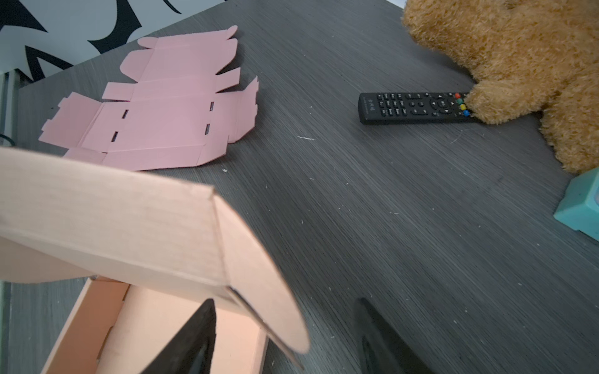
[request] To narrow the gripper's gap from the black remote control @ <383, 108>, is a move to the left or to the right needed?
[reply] Right.
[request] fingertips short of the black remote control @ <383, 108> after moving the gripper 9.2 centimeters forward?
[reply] Yep.
